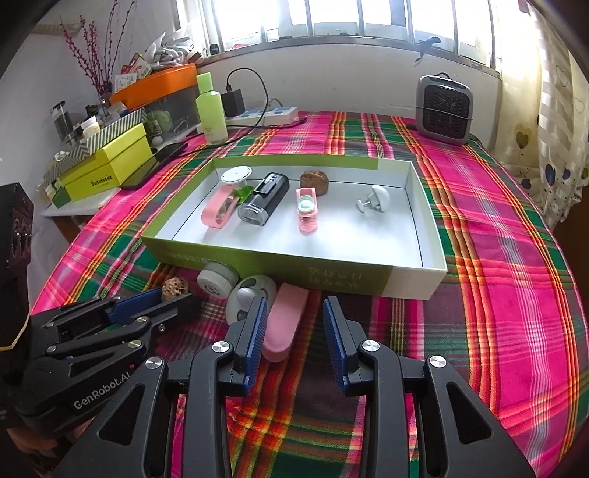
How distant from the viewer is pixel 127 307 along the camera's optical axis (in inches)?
5.03

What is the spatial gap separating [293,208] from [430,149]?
0.289m

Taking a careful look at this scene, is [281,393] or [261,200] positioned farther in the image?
[261,200]

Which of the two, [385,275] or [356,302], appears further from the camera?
[356,302]

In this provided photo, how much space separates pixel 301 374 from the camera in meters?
0.121

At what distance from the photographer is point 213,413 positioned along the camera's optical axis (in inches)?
1.85

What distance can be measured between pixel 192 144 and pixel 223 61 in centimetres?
34.0

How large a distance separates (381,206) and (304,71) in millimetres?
550

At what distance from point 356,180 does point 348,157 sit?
29 millimetres

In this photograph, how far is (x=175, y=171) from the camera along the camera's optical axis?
347 millimetres

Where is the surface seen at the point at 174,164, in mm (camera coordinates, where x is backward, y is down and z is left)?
(-367, -156, 223)

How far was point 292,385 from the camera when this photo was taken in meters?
0.116

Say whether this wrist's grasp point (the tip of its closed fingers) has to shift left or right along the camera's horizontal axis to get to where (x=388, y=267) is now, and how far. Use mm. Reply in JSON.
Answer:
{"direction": "right", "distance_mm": 55}

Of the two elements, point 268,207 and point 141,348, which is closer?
point 141,348

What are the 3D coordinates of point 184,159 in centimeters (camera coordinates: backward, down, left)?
(-38.3, -17.2, 21.1)

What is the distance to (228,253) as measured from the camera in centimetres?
15.0

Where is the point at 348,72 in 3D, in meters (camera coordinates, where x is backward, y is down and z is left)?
(-0.473, -0.477, -0.152)

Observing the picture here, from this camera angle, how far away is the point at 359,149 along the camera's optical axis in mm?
314

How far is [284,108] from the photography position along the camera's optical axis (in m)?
0.464

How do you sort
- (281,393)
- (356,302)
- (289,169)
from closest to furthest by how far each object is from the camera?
1. (281,393)
2. (356,302)
3. (289,169)

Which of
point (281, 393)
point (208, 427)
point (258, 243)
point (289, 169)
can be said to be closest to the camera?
point (208, 427)

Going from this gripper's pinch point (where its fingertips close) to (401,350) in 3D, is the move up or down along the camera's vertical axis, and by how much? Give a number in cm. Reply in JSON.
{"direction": "down", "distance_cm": 2.9}

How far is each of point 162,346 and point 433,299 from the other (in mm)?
205

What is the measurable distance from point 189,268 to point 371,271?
5.98 inches

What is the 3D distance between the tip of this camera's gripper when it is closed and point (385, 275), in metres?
0.059

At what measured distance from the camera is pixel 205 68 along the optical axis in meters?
0.519

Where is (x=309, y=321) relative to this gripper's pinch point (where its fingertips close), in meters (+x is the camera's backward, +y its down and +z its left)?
(-0.016, 0.013, -0.010)
